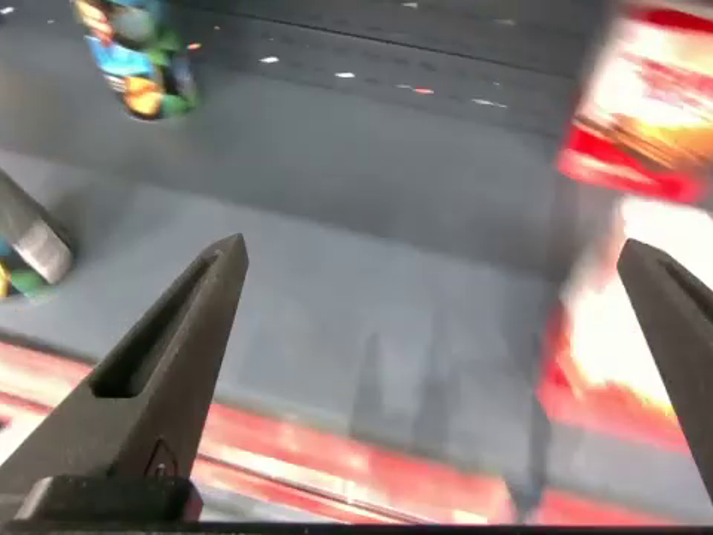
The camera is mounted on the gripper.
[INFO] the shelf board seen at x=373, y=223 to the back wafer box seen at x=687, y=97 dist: 27cm
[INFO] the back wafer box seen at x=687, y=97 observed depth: 35cm
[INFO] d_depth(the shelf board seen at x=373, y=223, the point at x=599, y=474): 12cm
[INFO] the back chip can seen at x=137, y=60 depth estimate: 42cm
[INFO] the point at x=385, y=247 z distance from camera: 38cm
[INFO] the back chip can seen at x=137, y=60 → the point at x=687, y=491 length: 51cm
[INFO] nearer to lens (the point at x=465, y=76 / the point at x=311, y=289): The point at x=311, y=289
